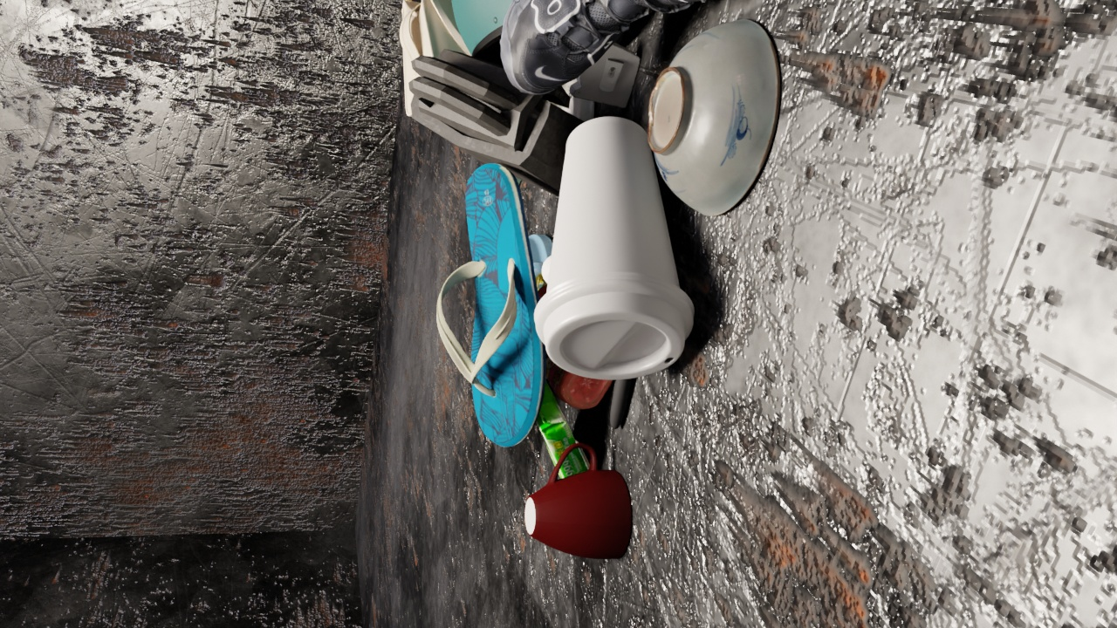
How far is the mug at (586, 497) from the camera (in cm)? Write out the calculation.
Edge pixels: (578, 442), (578, 556)
Actual span parallel to the image plane ≈ 11.4 cm
Span in the image = 556 - 442 = 114 px
Focal length ≈ 800 px
Distance from the camera = focal length * actual span / span in the image = 800 * 11.4 / 114 = 80.0 cm
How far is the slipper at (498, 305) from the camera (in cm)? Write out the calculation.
Edge pixels: (475, 169), (507, 447)
Actual span parallel to the image plane ≈ 28.3 cm
Span in the image = sqrt((507 - 475)^2 + (447 - 169)^2) = 280 px
Distance from the camera = focal length * actual span / span in the image = 800 * 28.3 / 280 = 80.9 cm
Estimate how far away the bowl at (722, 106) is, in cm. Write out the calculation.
Edge pixels: (732, 20), (705, 215)
Actual span parallel to the image plane ≈ 15.4 cm
Span in the image = sqrt((732 - 705)^2 + (215 - 20)^2) = 197 px
Distance from the camera = focal length * actual span / span in the image = 800 * 15.4 / 197 = 62.5 cm
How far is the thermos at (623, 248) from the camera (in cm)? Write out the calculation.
Edge pixels: (580, 123), (646, 375)
Actual span parallel to the image plane ≈ 23.0 cm
Span in the image = sqrt((646 - 580)^2 + (375 - 123)^2) = 260 px
Distance from the camera = focal length * actual span / span in the image = 800 * 23.0 / 260 = 70.8 cm
